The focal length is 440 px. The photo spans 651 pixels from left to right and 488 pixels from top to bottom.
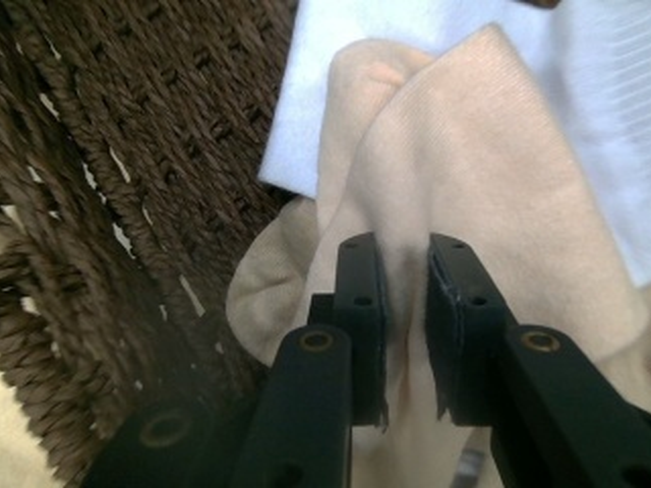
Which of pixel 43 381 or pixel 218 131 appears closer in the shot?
pixel 43 381

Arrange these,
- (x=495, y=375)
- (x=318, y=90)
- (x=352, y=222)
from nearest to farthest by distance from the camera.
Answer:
(x=495, y=375)
(x=352, y=222)
(x=318, y=90)

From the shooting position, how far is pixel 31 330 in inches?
3.98

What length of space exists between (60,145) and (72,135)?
0.052 feet

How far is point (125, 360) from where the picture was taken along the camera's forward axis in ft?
0.374

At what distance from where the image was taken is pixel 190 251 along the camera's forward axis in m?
0.153

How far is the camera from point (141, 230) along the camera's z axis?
6.12 inches

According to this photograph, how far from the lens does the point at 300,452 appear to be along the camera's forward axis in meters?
0.050

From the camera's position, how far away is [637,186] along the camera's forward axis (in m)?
0.109

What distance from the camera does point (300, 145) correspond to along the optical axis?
0.133 meters

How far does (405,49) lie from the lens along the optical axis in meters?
0.113

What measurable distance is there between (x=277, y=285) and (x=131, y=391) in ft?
0.160

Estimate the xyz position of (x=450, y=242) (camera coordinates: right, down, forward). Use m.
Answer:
(0.026, 0.000, 0.089)

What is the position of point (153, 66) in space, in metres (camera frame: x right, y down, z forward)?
(-0.059, -0.061, 0.157)

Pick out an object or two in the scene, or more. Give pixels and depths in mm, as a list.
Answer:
- beige sock (460, 204): 89 mm

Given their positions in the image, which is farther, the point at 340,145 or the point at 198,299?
the point at 198,299

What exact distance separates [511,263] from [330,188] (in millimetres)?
45

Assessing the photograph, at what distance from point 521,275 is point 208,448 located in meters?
0.065
